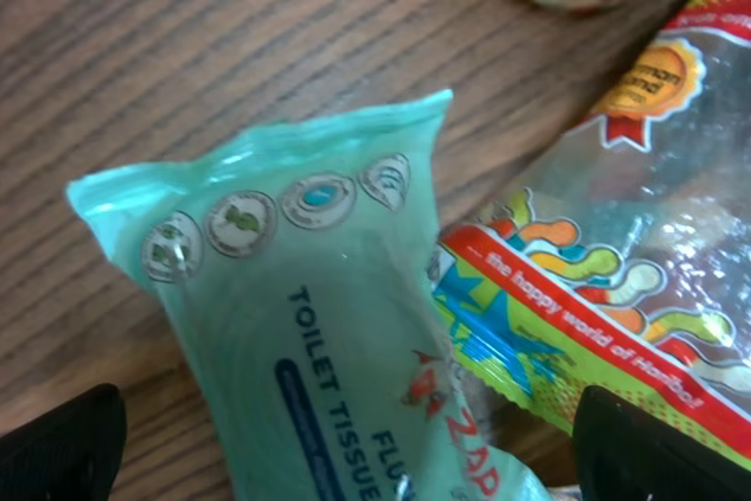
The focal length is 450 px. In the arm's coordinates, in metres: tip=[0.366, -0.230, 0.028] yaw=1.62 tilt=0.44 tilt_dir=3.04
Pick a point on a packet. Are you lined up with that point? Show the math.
Packet: at (612, 273)
Going straight down, the gripper lands at: (338, 411)
Gap right in the image ≈ 0.060 m
Gap up in the image ≈ 0.029 m
Image right, in the arm's axes = (cos(yaw), sin(yaw)) = (cos(1.62), sin(1.62)) = (-0.049, 0.999)
Image up, in the arm's axes = (-sin(yaw), cos(yaw)) = (-0.999, -0.049)
Move = gap right · image right + gap up · image up = 0.060 · (-0.049, 0.999) + 0.029 · (-0.999, -0.049) = (-0.032, 0.059) m
New position = tip + move = (0.366, -0.230) + (-0.032, 0.059) = (0.334, -0.171) m
Distance to move = √((-0.032)² + 0.059²) = 0.067 m
Lined up (within 0.02 m)? 0.067 ≥ 0.02, so no
